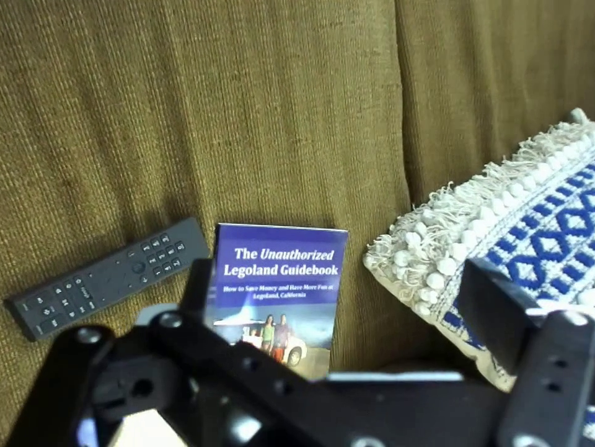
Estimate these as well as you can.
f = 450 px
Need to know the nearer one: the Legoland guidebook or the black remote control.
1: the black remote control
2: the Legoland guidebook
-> 1
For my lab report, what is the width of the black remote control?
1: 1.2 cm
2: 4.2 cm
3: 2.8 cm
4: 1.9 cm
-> 2
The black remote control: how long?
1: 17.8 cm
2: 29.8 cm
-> 1
